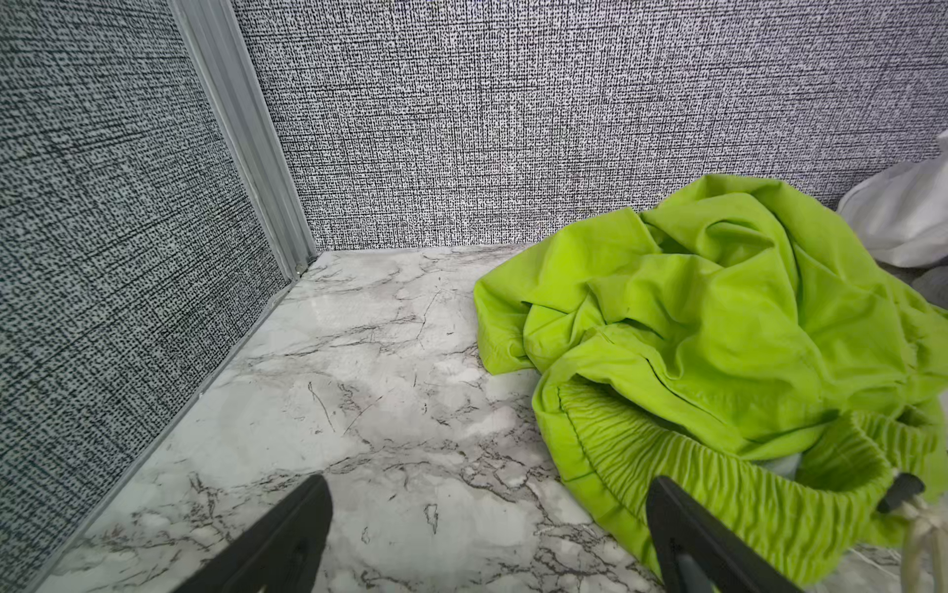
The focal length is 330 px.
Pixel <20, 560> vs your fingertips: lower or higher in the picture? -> lower
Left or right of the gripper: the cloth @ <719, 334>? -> right
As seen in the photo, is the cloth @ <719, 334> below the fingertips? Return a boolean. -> false
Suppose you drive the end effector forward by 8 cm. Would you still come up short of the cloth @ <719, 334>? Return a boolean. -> true
